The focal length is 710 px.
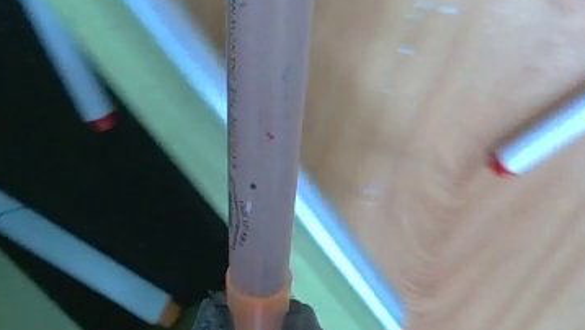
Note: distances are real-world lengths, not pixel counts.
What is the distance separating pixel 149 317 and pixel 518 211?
0.465 ft

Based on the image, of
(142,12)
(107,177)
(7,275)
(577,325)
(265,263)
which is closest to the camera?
(265,263)

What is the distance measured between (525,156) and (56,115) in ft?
0.52

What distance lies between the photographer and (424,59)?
23.4 centimetres

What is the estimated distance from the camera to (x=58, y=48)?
21.6cm

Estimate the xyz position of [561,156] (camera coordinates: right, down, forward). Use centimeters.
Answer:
(9.1, -0.3, 24.3)

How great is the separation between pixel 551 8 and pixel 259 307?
0.14 metres

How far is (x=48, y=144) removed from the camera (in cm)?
24.4

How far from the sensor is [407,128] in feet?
0.81

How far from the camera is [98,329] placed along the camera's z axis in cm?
27.2

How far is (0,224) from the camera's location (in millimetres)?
251

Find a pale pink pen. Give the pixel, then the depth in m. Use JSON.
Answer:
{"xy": [268, 77], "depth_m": 0.097}

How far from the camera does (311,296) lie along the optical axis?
0.19 m

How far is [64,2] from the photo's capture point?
0.16 m

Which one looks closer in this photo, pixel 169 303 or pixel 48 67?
pixel 48 67

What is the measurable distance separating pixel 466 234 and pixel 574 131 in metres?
0.06

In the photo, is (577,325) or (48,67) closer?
(48,67)

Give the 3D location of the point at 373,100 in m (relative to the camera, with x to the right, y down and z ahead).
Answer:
(0.027, -0.021, 0.243)
